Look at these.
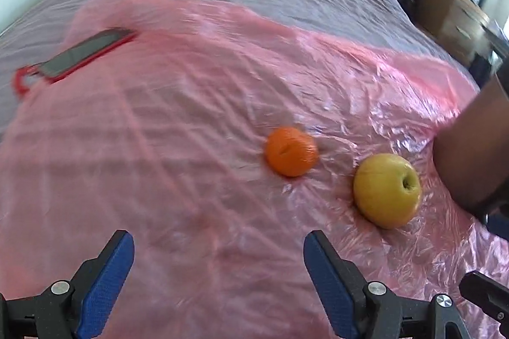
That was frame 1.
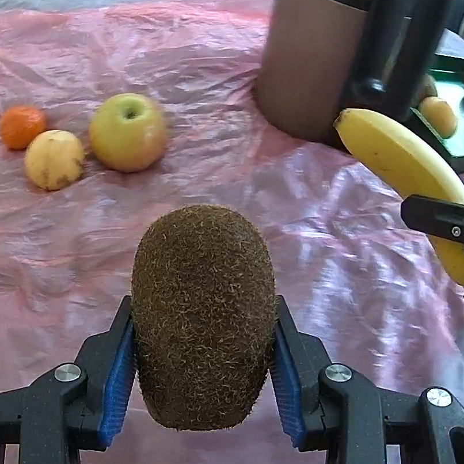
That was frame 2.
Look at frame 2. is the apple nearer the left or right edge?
left

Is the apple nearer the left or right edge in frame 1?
right

